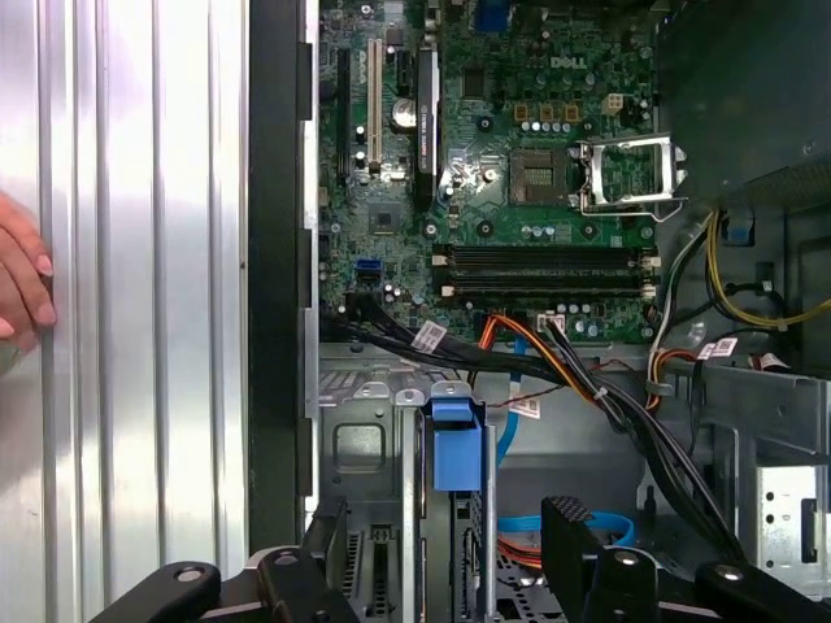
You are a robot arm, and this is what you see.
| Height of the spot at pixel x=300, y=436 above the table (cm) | 17.1 |
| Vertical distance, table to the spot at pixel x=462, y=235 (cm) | 1.7 |
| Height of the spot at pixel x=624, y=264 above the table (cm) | 2.3 |
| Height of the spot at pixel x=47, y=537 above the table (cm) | 0.0 |
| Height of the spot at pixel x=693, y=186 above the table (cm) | 5.0 |
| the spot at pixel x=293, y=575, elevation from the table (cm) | 28.0 |
